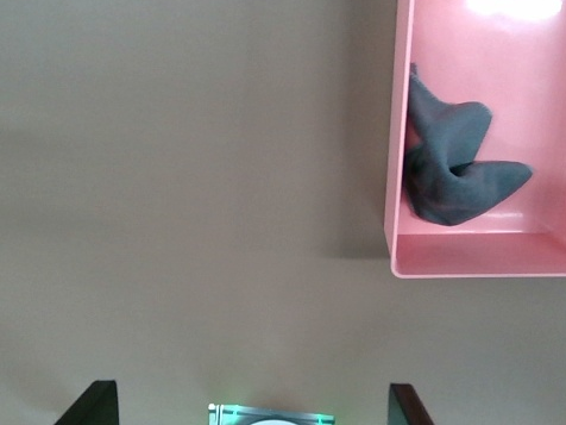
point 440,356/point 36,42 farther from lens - point 440,356
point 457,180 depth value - 48.1 centimetres
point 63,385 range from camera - 69.6 centimetres
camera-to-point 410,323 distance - 64.0 centimetres
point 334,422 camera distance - 70.7 centimetres
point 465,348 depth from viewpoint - 65.3 centimetres
